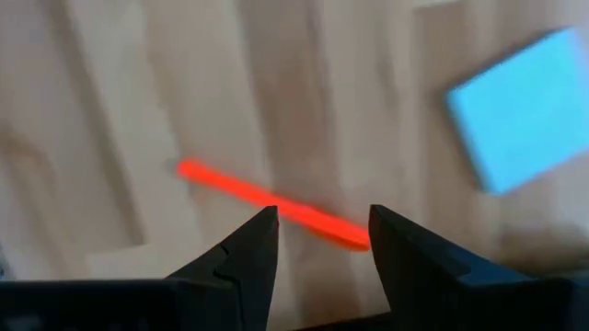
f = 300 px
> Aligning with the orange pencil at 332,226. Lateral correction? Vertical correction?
0.010 metres to the right, 0.050 metres down
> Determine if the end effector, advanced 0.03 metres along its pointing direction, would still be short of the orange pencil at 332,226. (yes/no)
yes
